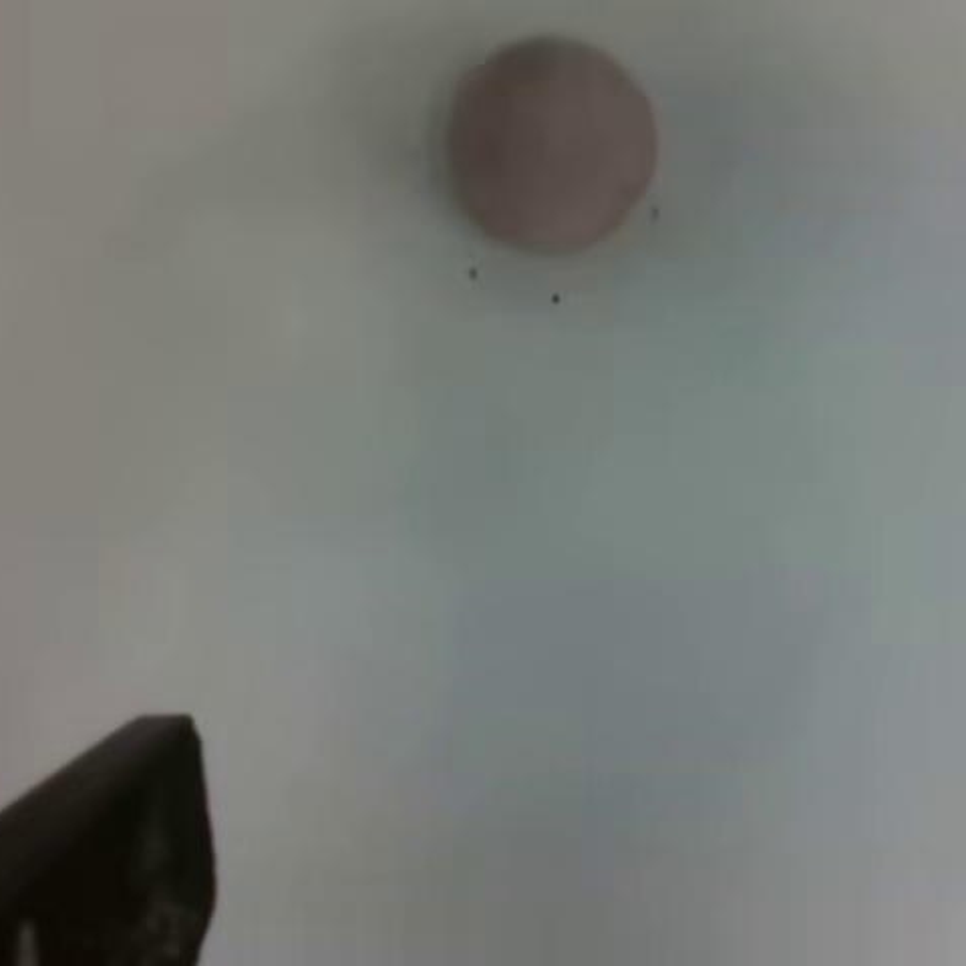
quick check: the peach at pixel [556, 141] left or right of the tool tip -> Left
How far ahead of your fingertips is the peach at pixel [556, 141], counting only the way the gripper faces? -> 0.283 m
